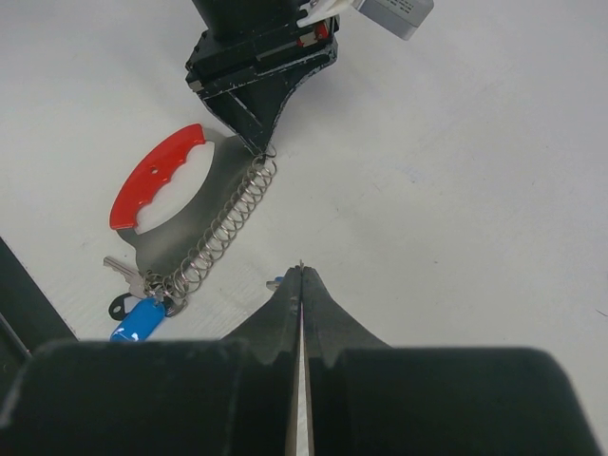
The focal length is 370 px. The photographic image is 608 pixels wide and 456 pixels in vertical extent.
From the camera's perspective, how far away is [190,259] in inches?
11.84

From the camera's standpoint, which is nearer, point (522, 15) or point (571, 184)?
point (571, 184)

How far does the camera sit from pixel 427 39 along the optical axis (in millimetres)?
396

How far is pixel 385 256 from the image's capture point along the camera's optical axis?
32.2 centimetres

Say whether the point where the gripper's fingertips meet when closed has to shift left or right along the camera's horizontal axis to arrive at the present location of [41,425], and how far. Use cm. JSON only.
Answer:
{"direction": "left", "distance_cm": 2.0}

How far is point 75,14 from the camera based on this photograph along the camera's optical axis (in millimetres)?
355

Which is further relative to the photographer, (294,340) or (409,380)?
(294,340)

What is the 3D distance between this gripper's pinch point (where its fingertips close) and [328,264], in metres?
0.166

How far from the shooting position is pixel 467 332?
1.022ft

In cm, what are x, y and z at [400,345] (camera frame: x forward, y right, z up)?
(30.2, 7.8, -9.2)

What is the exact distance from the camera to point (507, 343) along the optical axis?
31.3 centimetres

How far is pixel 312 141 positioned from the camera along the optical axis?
1.134 ft

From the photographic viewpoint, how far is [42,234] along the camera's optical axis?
29.4 centimetres

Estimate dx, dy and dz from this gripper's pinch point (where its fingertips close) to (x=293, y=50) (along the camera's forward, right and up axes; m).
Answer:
(0.075, -0.006, 0.128)

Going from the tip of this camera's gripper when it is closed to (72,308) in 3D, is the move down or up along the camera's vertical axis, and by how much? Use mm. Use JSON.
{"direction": "down", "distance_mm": 40}

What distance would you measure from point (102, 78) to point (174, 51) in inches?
2.80

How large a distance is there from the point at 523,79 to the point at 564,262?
0.662 feet

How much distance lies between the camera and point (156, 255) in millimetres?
299

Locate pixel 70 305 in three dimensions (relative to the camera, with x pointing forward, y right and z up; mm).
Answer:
(282, -180, -55)

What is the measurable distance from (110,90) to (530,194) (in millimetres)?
408

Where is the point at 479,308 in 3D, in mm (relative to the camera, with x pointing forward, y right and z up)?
(319, 151, -65)

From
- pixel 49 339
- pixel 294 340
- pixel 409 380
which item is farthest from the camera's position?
pixel 49 339

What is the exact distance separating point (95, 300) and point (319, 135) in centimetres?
23.6

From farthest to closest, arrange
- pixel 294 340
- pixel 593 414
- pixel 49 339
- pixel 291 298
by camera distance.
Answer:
pixel 593 414, pixel 49 339, pixel 291 298, pixel 294 340

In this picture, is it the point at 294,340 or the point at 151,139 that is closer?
the point at 294,340

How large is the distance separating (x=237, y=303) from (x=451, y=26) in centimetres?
37.3

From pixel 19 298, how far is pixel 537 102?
0.513 m
